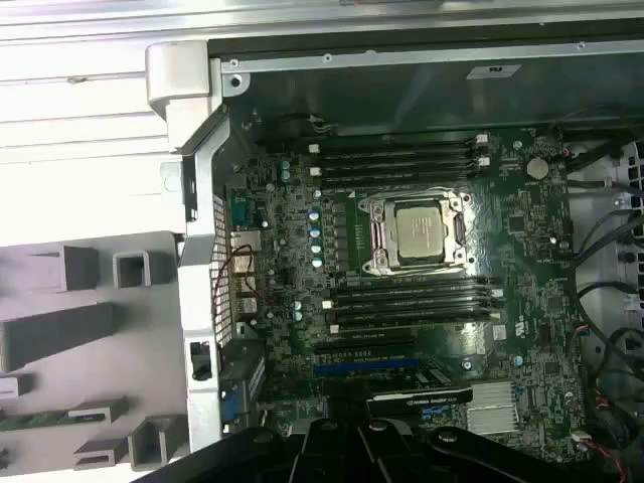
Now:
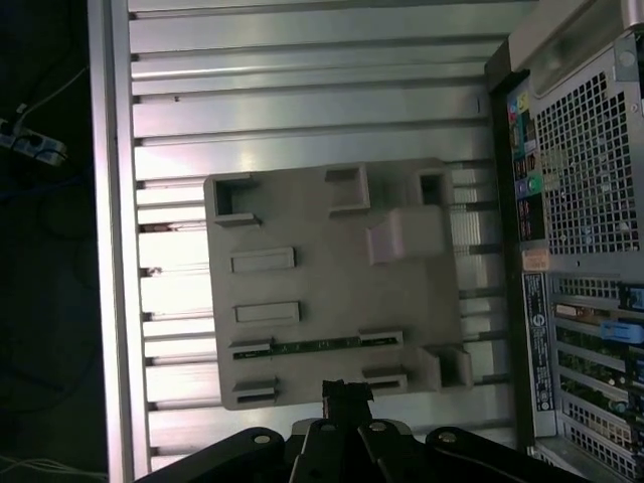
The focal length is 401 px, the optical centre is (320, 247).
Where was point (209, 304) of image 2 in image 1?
out of view
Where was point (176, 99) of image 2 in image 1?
out of view
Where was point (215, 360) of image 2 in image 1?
out of view
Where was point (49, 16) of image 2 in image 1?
out of view
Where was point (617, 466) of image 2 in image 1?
out of view
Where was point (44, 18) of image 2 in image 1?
out of view
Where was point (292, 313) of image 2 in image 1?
[13, 388]
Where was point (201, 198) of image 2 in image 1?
out of view
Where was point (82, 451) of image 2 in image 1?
out of view
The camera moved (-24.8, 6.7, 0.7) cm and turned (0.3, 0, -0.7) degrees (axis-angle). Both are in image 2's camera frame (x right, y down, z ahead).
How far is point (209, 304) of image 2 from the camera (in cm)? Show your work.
In image 1: out of view, so can't triangulate
Depth ≈ 35.6 cm
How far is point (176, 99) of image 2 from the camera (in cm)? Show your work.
In image 1: out of view, so can't triangulate
Depth ≈ 36.7 cm
